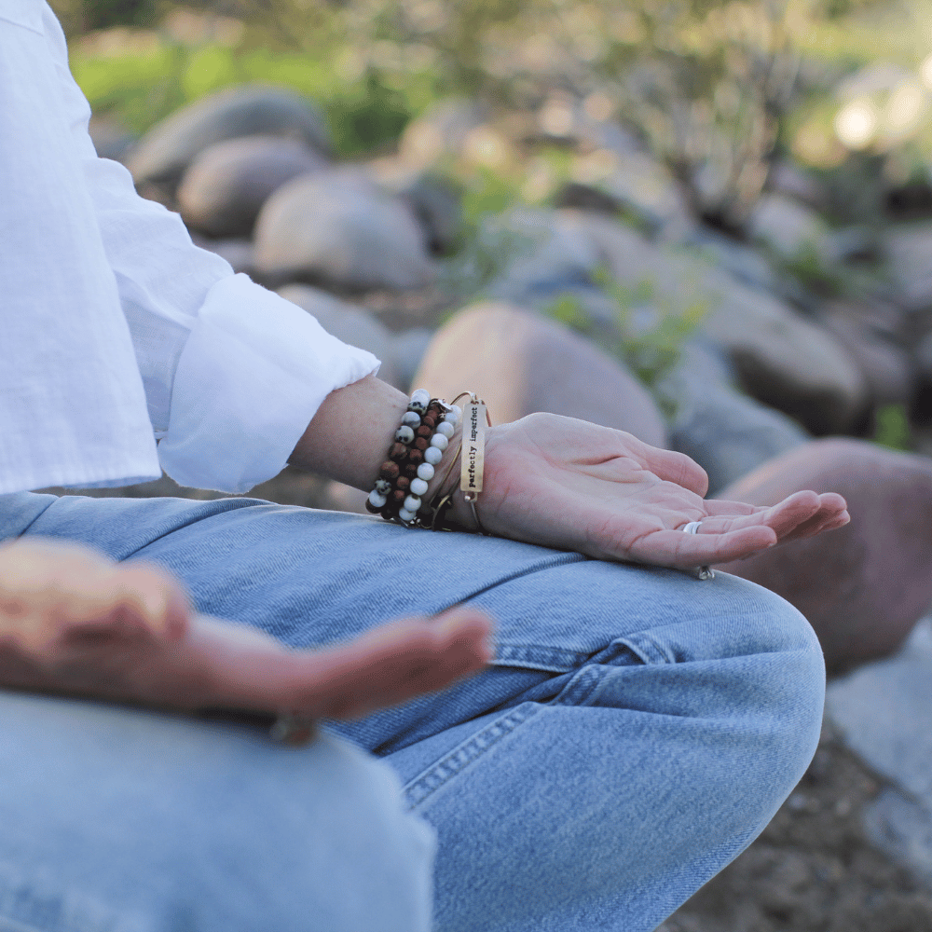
Need depth of the rolled sleeve cuff from the camera. [cm] Format: JSON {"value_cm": 62.4}
From this vantage point, how far off is the stacked bracelet located at <413, 459>? [cm] Format: JSON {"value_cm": 66.2}
depth check: the spot at pixel <33, 431> vs the spot at pixel <172, 624>, which is farther
Format: JSON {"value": "spot at pixel <33, 431>"}
Which object, the spot at pixel <267, 575> or the spot at pixel <102, 756>, has more distance to the camera? Format: JSON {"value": "spot at pixel <267, 575>"}
